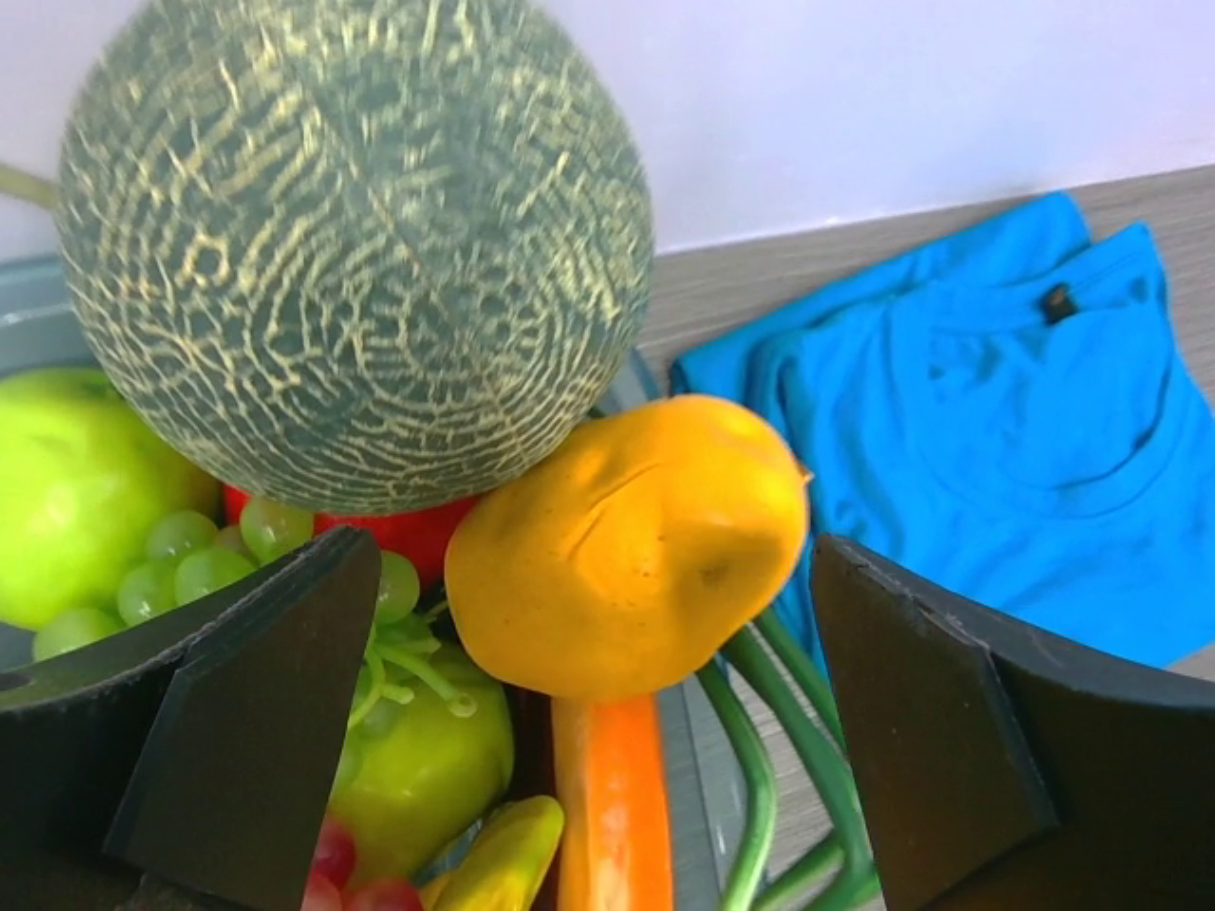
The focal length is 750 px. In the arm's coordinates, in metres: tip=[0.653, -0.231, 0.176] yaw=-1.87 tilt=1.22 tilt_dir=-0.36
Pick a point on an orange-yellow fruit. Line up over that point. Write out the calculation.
Orange-yellow fruit: pixel (629, 551)
Where the gripper would land: (590, 553)
Gap right in the picture ≈ 0.007 m
Gap up in the picture ≈ 0.000 m
Picture right, in the arm's axes = (cos(yaw), sin(yaw)) = (cos(-1.87), sin(-1.87)) = (-0.295, -0.956)
Picture up, in the arm's axes = (-sin(yaw), cos(yaw)) = (0.956, -0.295)
Move = gap right × picture right + gap up × picture up = 0.007 × (-0.295, -0.956) + 0.000 × (0.956, -0.295) = (-0.002, -0.007) m
Target = tip + move = (0.653, -0.231) + (-0.002, -0.007) = (0.651, -0.238) m
Distance to move = √((-0.002)² + (-0.007)²) = 0.007 m
Lined up before moving (within 0.02 m)? 0.007 < 0.02, so yes
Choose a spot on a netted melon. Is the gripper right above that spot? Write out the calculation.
Netted melon: pixel (352, 228)
Where the gripper would land: (590, 553)
Gap right in the picture ≈ -0.045 m
Gap up in the picture ≈ 0.038 m
Picture right, in the arm's axes = (cos(yaw), sin(yaw)) = (cos(-1.87), sin(-1.87)) = (-0.295, -0.956)
Picture up, in the arm's axes = (-sin(yaw), cos(yaw)) = (0.956, -0.295)
Move = gap right × picture right + gap up × picture up = -0.045 × (-0.295, -0.956) + 0.038 × (0.956, -0.295) = (0.050, 0.032) m
Target = tip + move = (0.653, -0.231) + (0.050, 0.032) = (0.703, -0.199) m
Distance to move = √(0.050² + 0.032²) = 0.059 m
Lined up (within 0.02 m)? 0.059 ≥ 0.02, so no
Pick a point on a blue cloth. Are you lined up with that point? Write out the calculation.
Blue cloth: pixel (986, 416)
Where the gripper would land: (590, 553)
Gap right in the picture ≈ 0.194 m
Gap up in the picture ≈ 0.091 m
Picture right, in the arm's axes = (cos(yaw), sin(yaw)) = (cos(-1.87), sin(-1.87)) = (-0.295, -0.956)
Picture up, in the arm's axes = (-sin(yaw), cos(yaw)) = (0.956, -0.295)
Move = gap right × picture right + gap up × picture up = 0.194 × (-0.295, -0.956) + 0.091 × (0.956, -0.295) = (0.030, -0.212) m
Target = tip + move = (0.653, -0.231) + (0.030, -0.212) = (0.683, -0.443) m
Distance to move = √(0.030² + (-0.212)²) = 0.214 m
Lined up (within 0.02 m)? 0.214 ≥ 0.02, so no
